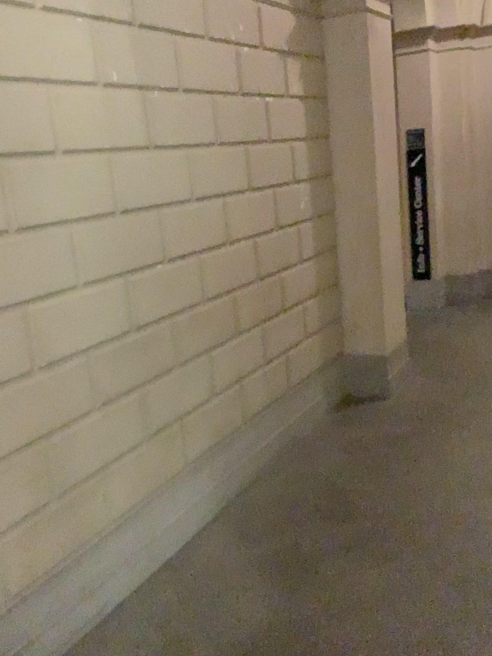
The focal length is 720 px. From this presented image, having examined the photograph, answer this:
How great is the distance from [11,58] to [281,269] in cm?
253

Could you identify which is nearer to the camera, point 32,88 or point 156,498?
point 32,88

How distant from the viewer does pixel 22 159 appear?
2.74 meters

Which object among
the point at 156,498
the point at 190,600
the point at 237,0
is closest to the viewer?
the point at 190,600

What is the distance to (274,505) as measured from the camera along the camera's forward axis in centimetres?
414

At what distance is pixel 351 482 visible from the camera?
434cm

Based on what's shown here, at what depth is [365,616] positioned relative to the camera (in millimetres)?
3095

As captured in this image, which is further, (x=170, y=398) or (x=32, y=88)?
(x=170, y=398)

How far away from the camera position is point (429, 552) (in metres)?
3.52

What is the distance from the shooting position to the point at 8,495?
2.75 meters

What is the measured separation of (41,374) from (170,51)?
181cm

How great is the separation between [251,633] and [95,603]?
722mm

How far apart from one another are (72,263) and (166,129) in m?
1.00

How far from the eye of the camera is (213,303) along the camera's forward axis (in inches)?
161

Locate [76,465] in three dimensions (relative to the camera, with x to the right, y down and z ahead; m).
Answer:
(-0.73, 0.59, 3.10)

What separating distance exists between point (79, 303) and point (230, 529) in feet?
5.23

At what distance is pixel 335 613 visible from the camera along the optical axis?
10.3 feet

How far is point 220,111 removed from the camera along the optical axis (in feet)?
13.4

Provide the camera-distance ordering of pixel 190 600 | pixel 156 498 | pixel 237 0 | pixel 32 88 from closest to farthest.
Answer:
pixel 32 88
pixel 190 600
pixel 156 498
pixel 237 0

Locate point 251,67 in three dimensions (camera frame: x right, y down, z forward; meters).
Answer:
(0.03, -1.60, 4.40)

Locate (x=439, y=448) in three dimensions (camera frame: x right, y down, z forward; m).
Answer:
(1.24, 0.77, 4.70)

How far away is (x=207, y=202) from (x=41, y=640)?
231 cm
